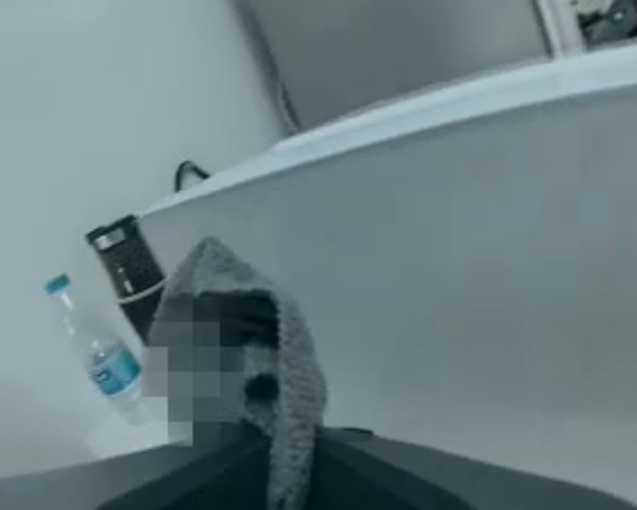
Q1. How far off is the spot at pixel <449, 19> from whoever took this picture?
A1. Around 51.5 centimeters

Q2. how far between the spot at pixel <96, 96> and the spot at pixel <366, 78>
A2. Around 48.8 centimeters

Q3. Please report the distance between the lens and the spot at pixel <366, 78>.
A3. Around 61.3 centimeters

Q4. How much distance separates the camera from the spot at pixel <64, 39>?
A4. Around 43.1 centimeters

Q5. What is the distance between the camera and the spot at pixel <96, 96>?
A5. Around 48.0 centimeters

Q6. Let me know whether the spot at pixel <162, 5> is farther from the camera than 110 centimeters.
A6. No

